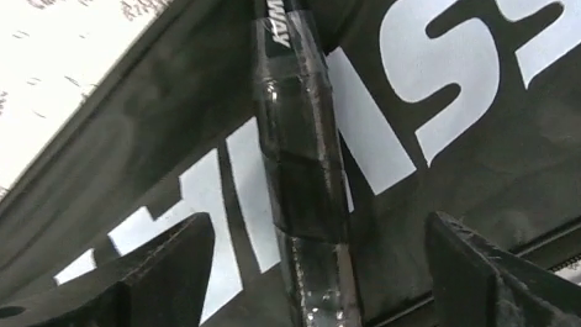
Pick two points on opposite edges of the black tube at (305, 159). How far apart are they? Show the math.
Physical span: about 2.3 cm
Endpoints: (265, 165), (340, 154)
Span in the image = sqrt((340 - 265)^2 + (165 - 154)^2) = 76 px
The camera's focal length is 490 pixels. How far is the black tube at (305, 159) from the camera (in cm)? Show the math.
Distance from the camera = focal length * physical span / span in the image = 490 * 2.3 / 76 = 14.8 cm
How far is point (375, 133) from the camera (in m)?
0.161
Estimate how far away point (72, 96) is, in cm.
16.4
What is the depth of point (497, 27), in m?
0.154
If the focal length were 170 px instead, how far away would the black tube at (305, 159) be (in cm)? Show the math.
Distance from the camera = focal length * physical span / span in the image = 170 * 2.3 / 76 = 5.1 cm
